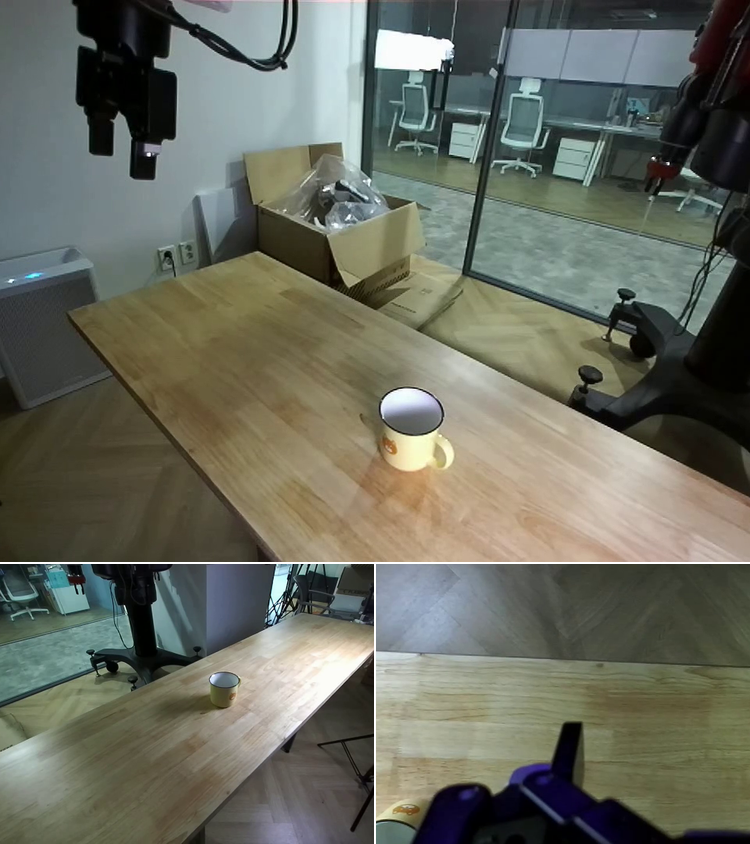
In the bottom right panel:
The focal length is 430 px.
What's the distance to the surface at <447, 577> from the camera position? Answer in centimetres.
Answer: 135.0 centimetres.
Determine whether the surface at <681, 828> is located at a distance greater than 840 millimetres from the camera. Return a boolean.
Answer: False
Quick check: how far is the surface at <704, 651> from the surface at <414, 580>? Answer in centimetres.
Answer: 92.1 centimetres.
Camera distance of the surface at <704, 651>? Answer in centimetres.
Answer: 134.7 centimetres.
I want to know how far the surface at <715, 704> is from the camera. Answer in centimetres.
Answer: 58.1 centimetres.
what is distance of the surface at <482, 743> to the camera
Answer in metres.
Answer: 0.598 metres.
